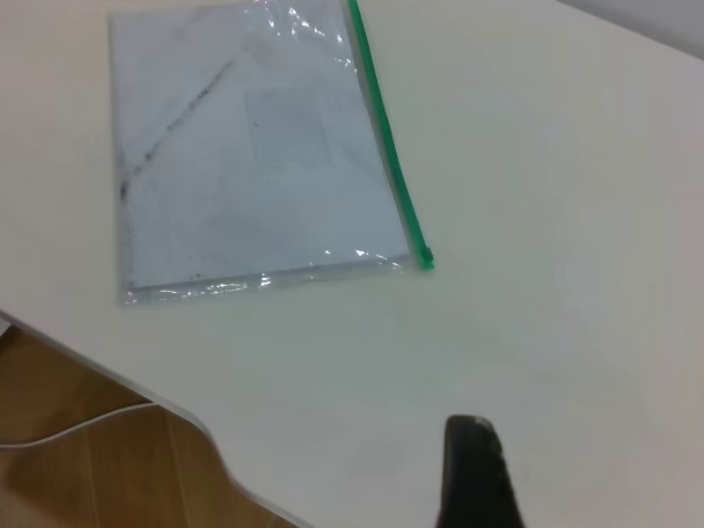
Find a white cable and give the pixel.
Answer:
(59, 434)

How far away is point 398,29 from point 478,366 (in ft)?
1.175

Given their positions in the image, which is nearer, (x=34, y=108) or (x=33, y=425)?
(x=34, y=108)

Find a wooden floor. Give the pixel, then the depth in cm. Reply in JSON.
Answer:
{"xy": [56, 485], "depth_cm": 121.8}

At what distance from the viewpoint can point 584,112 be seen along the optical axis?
0.661 m

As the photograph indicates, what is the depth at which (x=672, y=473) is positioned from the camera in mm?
485

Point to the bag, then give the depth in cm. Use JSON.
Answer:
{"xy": [254, 162], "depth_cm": 58.9}

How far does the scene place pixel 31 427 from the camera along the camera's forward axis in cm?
126.8

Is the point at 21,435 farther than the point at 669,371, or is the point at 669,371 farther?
the point at 21,435

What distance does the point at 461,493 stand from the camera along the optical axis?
9.8 cm

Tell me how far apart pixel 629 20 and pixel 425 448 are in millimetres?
511

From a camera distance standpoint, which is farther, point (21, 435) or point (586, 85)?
point (21, 435)

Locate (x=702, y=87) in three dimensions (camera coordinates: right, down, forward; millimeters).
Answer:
(338, -171, 695)

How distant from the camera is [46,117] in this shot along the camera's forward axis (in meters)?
0.594

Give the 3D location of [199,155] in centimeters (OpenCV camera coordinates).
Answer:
(-12.7, -9.0, 58.7)

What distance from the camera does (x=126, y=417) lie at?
4.242ft

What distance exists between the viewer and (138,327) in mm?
500

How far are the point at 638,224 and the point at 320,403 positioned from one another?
0.313 meters

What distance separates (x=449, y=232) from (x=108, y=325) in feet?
0.893

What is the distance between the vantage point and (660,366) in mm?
527
